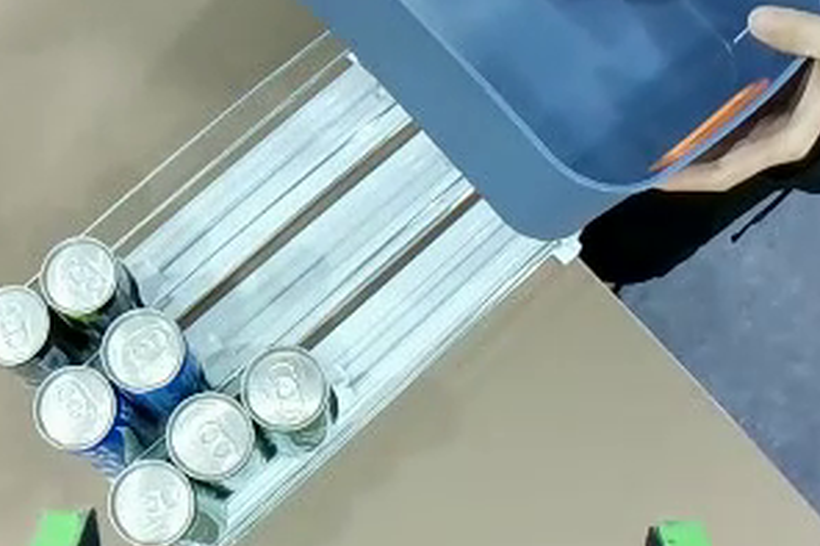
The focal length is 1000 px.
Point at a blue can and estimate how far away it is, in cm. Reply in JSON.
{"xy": [150, 364], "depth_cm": 58.8}
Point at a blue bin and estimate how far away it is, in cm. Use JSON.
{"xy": [569, 87], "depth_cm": 52.5}
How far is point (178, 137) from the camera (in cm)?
78.9
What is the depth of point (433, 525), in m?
0.694
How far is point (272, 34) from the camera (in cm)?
81.7
